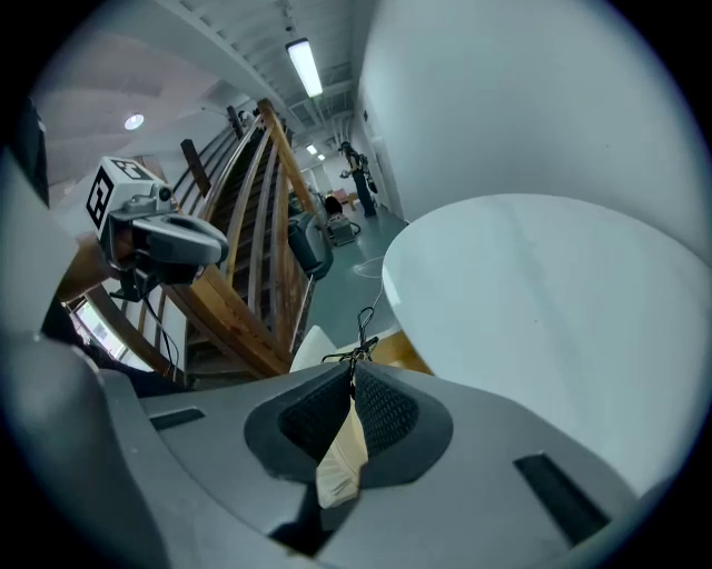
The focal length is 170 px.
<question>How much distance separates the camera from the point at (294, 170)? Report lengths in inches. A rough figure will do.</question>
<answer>The point at (294, 170) sits about 76 in away.</answer>
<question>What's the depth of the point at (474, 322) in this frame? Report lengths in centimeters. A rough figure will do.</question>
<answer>13 cm or so.</answer>
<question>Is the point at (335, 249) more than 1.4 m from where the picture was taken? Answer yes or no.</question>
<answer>Yes.</answer>
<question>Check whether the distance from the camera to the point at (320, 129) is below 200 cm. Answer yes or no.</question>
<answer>No.</answer>
